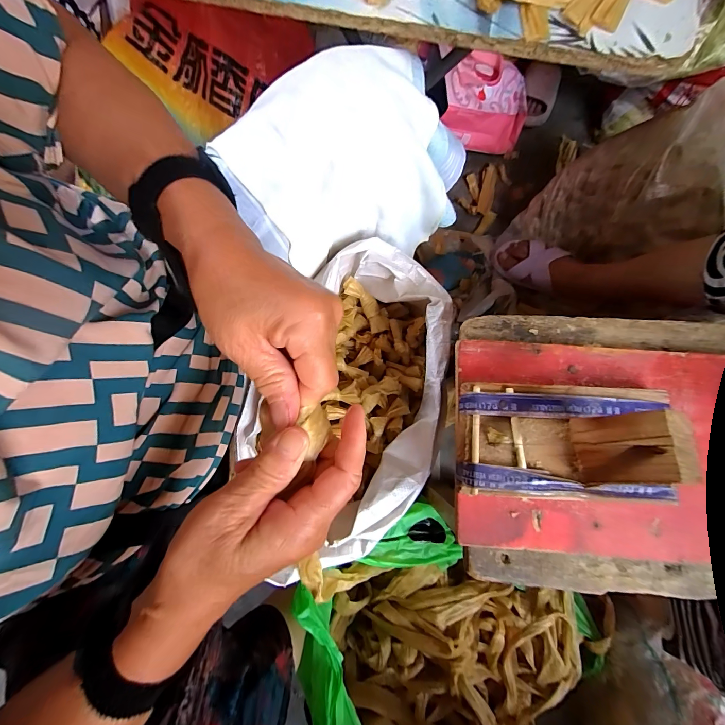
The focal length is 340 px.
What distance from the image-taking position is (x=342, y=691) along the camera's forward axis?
1.427 ft

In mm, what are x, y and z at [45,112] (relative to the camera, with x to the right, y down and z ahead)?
(-197, -155, 211)

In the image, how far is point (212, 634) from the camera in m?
0.328

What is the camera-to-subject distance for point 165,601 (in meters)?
0.172

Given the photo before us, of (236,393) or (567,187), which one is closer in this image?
(236,393)

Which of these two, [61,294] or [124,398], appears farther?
[124,398]

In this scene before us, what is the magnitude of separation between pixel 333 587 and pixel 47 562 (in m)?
0.341

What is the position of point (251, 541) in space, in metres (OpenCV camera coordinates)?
(-0.055, 0.089, 0.169)

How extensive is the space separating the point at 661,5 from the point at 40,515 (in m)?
0.652

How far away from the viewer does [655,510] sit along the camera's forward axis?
0.881 ft

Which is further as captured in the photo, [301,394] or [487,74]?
[487,74]

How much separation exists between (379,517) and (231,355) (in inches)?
10.75

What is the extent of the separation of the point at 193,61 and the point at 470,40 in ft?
1.597

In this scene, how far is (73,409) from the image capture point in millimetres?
233

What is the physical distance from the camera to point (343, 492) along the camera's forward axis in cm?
18.5

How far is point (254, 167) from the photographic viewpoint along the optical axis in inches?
12.95

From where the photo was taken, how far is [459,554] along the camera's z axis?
1.781 ft

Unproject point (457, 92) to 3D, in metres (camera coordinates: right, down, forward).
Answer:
(0.192, -0.544, 0.686)

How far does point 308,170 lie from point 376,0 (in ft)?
0.554

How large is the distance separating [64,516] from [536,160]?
3.418 feet

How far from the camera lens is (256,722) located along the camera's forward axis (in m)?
0.336

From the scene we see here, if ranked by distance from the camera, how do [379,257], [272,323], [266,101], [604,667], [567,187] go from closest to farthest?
[272,323], [266,101], [379,257], [604,667], [567,187]

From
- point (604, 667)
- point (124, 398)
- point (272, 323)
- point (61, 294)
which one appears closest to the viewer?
point (272, 323)
